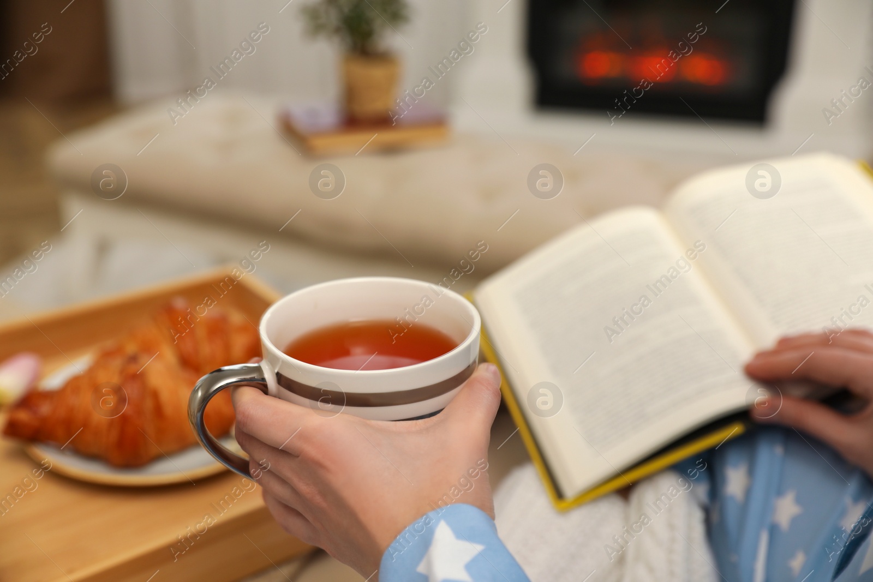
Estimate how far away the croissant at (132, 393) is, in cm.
54.6
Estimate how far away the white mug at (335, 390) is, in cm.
36.3
